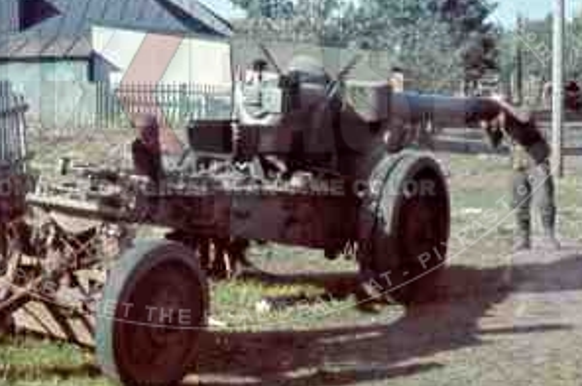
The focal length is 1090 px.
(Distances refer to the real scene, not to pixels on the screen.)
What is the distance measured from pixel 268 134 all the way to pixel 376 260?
135 cm

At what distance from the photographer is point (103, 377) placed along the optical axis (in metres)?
6.59

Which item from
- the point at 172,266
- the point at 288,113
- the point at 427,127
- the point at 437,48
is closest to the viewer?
the point at 172,266

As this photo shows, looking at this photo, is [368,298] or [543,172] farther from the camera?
[543,172]

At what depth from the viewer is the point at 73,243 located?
6.76 metres

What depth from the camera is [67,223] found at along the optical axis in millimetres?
6676

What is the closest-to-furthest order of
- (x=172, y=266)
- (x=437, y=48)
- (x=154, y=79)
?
1. (x=172, y=266)
2. (x=437, y=48)
3. (x=154, y=79)

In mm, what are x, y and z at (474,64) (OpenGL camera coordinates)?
(2403, 1695, -14440)

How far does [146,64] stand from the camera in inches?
1242

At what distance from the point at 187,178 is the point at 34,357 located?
1.59 meters

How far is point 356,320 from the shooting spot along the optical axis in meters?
8.73

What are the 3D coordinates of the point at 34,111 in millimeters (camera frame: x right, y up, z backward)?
(-7595, 2404, -31597)

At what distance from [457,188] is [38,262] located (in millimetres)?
13349

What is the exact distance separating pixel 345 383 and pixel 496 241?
6330 mm

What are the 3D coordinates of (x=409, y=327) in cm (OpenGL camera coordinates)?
(90, -103, -851)

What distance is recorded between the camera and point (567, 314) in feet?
29.9

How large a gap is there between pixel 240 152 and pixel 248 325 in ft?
4.30

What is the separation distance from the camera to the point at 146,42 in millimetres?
33716

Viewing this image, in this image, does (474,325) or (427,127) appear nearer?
(474,325)

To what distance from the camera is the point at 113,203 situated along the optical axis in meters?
6.67

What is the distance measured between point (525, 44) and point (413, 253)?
25.5ft

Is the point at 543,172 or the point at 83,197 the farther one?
the point at 543,172

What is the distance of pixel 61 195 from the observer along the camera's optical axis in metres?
6.69
